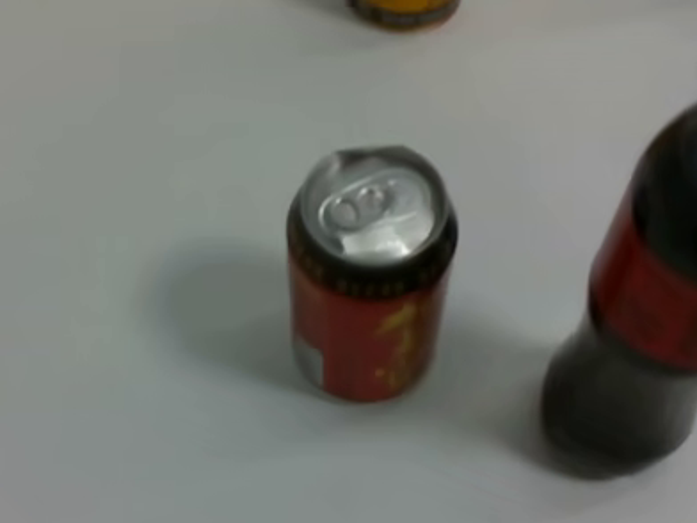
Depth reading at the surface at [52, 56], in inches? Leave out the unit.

22.7

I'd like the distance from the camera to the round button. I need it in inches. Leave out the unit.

not in frame

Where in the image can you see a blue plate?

no blue plate visible

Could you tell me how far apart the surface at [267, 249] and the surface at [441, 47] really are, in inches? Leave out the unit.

6.1

